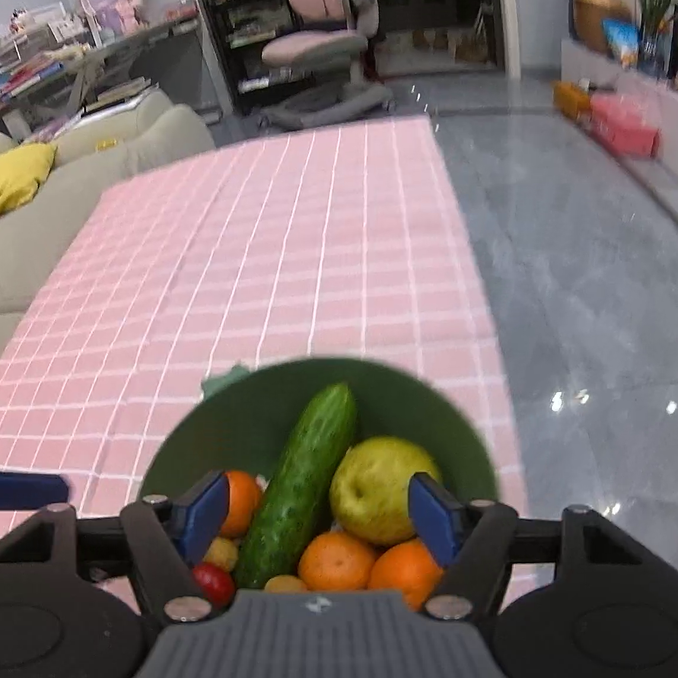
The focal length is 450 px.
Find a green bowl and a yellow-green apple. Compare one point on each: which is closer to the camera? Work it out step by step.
Green bowl: at (220, 433), depth ≈ 27.4 cm
Yellow-green apple: at (374, 489), depth ≈ 22.3 cm
Compare the depths: 22.3 < 27.4
Answer: yellow-green apple
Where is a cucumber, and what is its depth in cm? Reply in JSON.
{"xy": [303, 486], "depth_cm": 24.8}
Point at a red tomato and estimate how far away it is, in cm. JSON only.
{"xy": [214, 579], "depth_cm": 22.7}
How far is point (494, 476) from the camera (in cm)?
20.1
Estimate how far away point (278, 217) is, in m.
0.543
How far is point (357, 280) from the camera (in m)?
0.431
